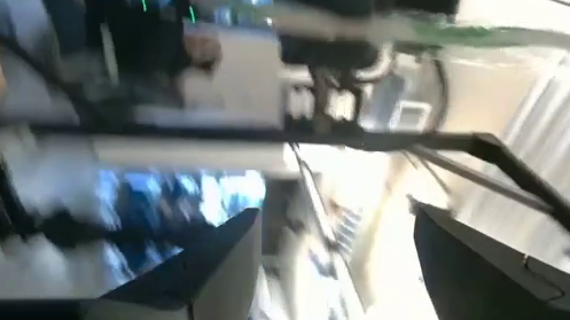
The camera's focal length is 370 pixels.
Could you check if pixel (162, 62) is closer to the camera than 280 cm? Reply YES or NO.
YES
What's the range from the camera to pixel (424, 189)?
~311 cm
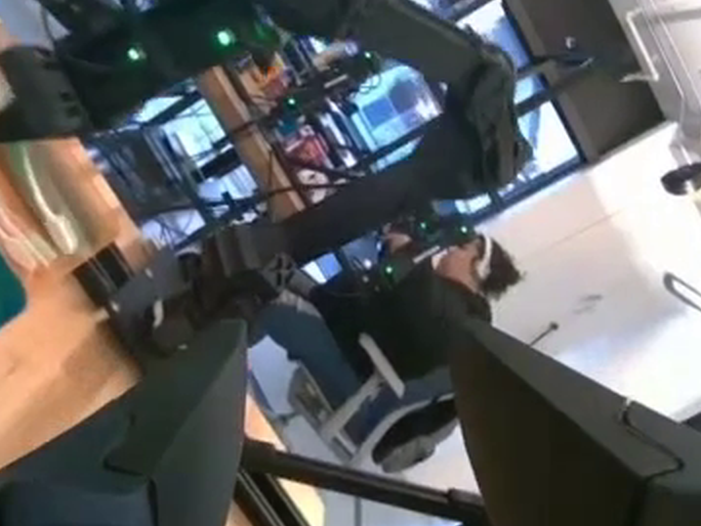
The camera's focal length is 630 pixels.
Could you check if pixel (178, 171) is closer to the camera than 110 cm? Reply YES or NO.
NO
What's the range from the camera to pixel (598, 165)?
~451 cm
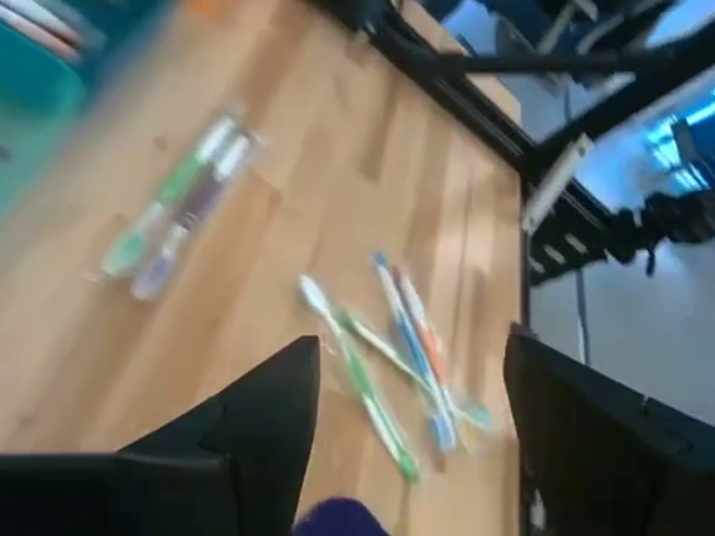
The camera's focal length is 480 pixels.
Could you check if pixel (472, 201) is closer to the camera than 40 cm? Reply YES or NO.
NO
What's the range from the camera to pixel (192, 425)?
~6 cm
